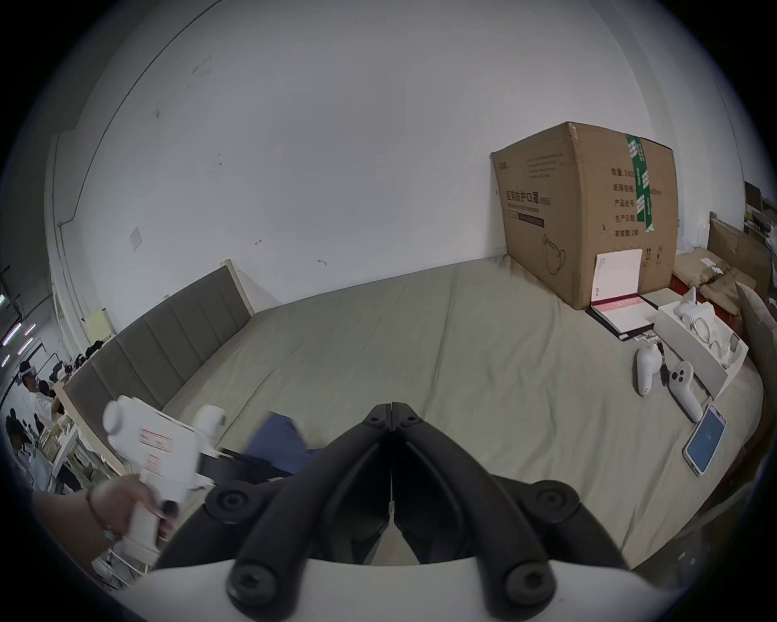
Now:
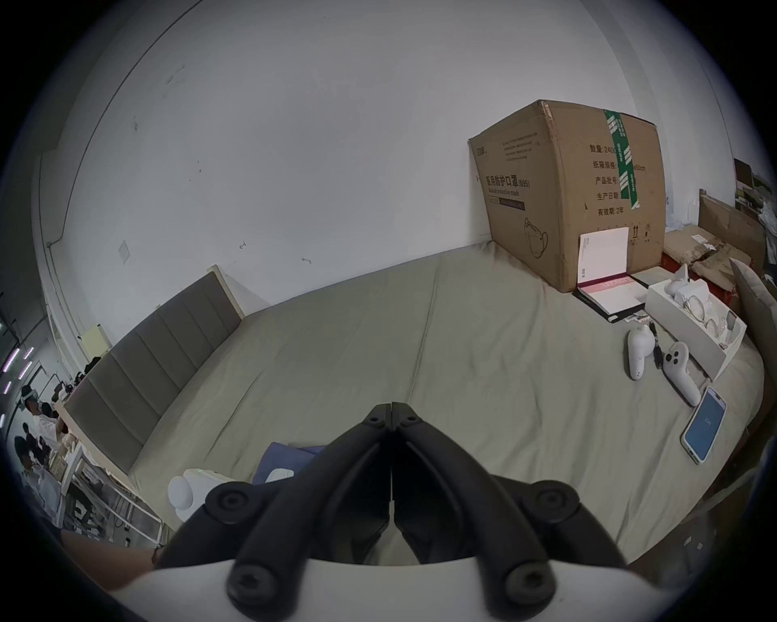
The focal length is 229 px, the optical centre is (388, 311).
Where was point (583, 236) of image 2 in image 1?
[599, 256]
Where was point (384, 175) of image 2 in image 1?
[405, 182]
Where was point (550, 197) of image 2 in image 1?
[570, 216]
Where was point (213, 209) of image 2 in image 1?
[230, 204]
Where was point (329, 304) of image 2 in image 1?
[343, 307]
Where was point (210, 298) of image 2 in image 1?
[221, 292]
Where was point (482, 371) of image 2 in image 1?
[500, 382]
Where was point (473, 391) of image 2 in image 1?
[491, 401]
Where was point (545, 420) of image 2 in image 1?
[559, 431]
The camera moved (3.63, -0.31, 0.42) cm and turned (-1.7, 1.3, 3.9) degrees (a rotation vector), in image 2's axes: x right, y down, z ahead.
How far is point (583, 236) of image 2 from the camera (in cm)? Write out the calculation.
Match in image 1: (599, 256)
Lens distortion: too large to triangulate
Depth ≈ 41.9 cm
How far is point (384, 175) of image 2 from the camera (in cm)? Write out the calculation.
Match in image 1: (405, 182)
Lens distortion: too large to triangulate
Depth ≈ 91.4 cm
